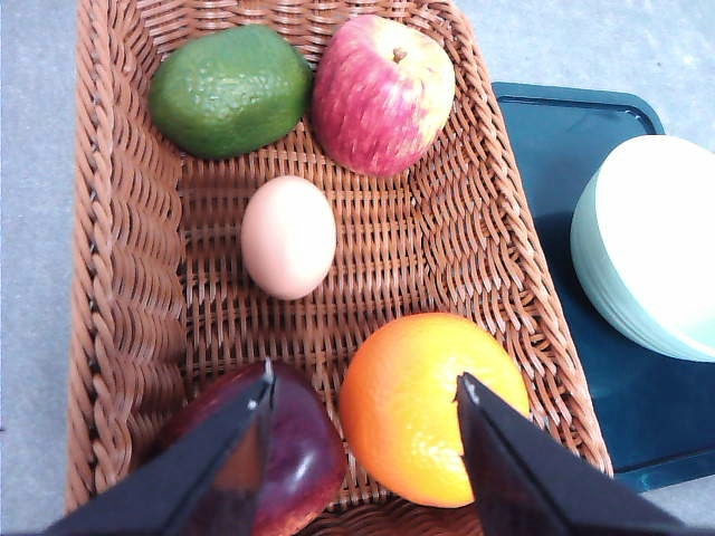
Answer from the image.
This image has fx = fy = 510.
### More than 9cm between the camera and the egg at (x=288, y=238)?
yes

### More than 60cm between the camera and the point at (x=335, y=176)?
no

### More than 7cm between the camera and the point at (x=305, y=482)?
yes

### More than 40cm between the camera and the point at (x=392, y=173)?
no

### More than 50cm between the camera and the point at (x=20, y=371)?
no

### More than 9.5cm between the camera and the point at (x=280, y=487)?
yes

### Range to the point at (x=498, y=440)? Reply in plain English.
Seen from the camera, the point at (x=498, y=440) lies at a depth of 9.6cm.

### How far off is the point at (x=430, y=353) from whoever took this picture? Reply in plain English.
The point at (x=430, y=353) lies at roughly 20.0cm from the camera.

